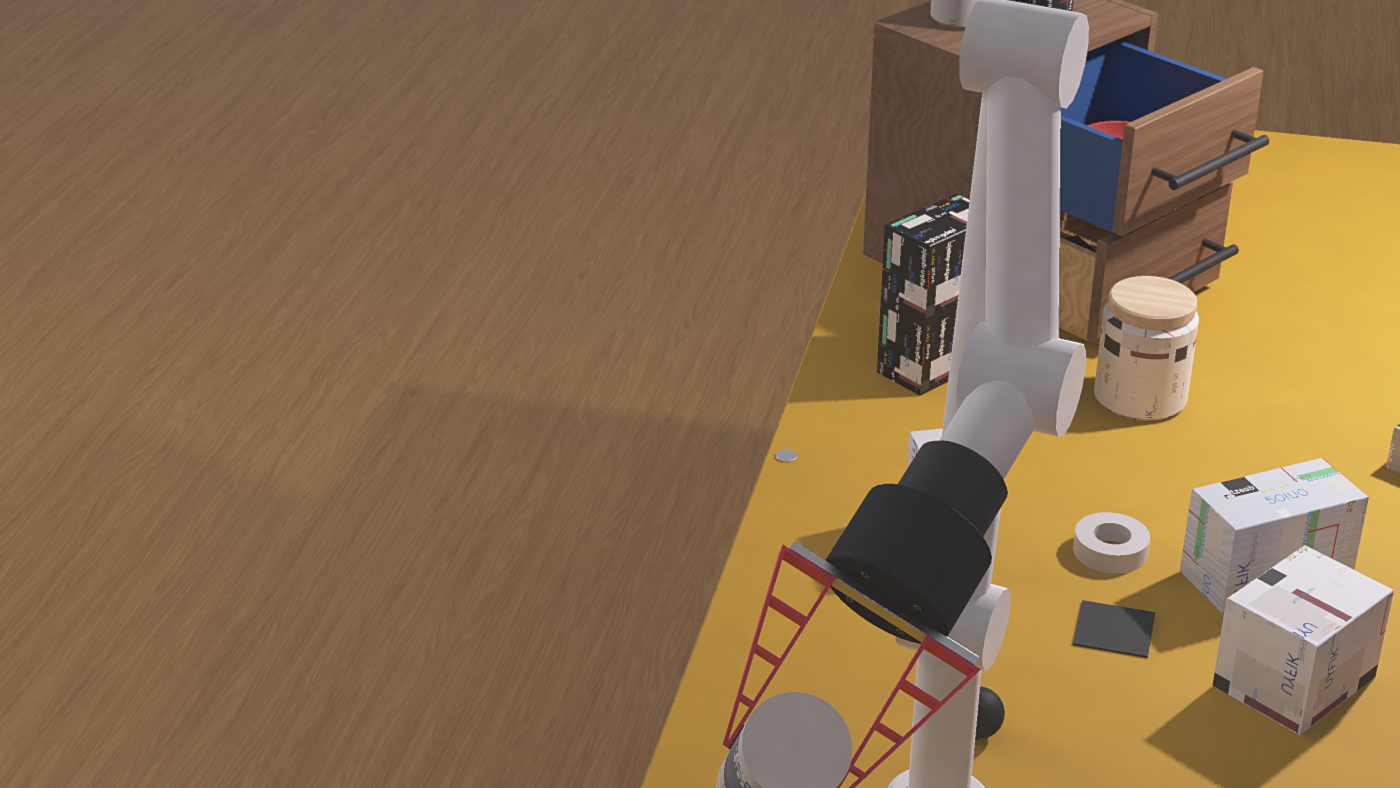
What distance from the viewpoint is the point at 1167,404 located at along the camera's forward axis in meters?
2.021

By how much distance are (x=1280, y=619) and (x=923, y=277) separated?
20.34 inches

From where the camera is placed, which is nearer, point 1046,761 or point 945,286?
point 1046,761

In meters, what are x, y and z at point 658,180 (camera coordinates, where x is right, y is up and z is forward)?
(-0.084, 0.434, 4.420)

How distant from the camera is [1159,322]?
6.481 ft

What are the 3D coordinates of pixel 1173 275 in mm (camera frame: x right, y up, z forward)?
(462, 116, 2124)

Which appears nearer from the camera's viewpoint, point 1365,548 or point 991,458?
point 991,458

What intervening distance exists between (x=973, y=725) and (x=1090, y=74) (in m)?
0.944

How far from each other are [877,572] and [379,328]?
9.169ft

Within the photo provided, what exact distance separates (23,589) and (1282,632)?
7.094ft

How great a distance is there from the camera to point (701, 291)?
4024 mm

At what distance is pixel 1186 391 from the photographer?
2035 mm

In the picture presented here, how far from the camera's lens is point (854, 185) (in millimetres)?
4404

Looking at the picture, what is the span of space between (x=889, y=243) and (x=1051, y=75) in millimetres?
764

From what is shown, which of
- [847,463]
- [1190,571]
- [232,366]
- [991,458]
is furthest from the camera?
[232,366]

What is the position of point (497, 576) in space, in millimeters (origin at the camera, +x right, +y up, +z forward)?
(-304, -274, 3269)

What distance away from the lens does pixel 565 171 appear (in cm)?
445.3

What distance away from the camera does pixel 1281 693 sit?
165.1 centimetres

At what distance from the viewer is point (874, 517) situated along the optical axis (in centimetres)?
121.5

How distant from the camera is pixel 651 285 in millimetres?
4043

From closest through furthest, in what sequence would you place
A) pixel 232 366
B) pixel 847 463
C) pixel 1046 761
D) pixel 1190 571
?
pixel 1046 761, pixel 1190 571, pixel 847 463, pixel 232 366

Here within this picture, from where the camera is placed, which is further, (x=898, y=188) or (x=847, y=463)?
(x=898, y=188)

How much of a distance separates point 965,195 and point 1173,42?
3.064 m
